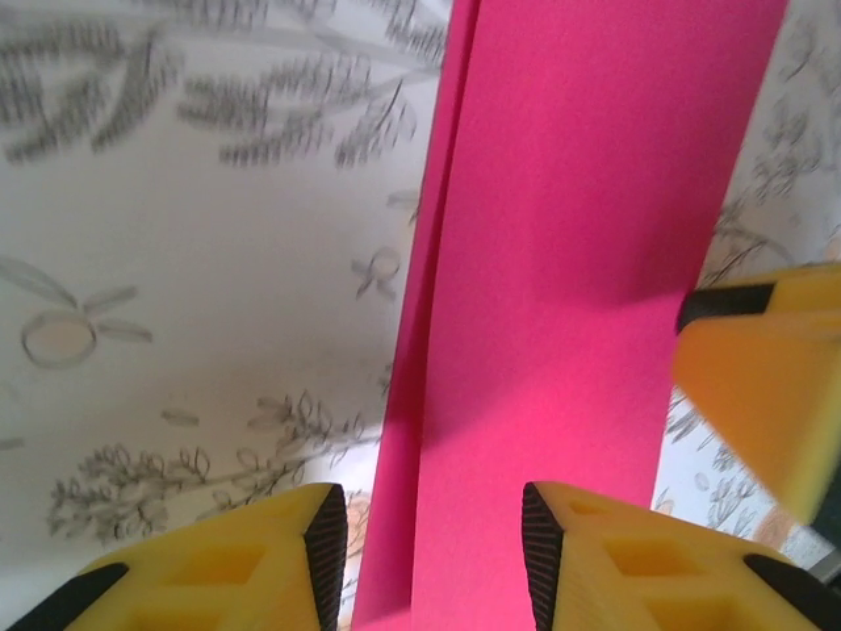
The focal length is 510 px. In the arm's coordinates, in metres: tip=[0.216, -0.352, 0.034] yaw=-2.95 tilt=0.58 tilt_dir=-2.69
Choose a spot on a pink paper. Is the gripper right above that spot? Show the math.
Pink paper: pixel (606, 111)
Where the gripper would land: (386, 455)
Gap right in the image ~ 0.056 m
Gap up in the image ~ 0.070 m
Image right, in the arm's axes = (cos(yaw), sin(yaw)) = (cos(-2.95), sin(-2.95)) = (-0.982, -0.190)
Image up, in the arm's axes = (-sin(yaw), cos(yaw)) = (0.190, -0.982)
Move = gap right * image right + gap up * image up = 0.056 * (-0.982, -0.190) + 0.070 * (0.190, -0.982) = (-0.042, -0.079) m
New position = tip + move = (0.216, -0.352) + (-0.042, -0.079) = (0.174, -0.431) m
Length of the move = sqrt((-0.042)**2 + (-0.079)**2) = 0.089 m
Lined up (within 0.02 m)? 0.089 >= 0.02, so no
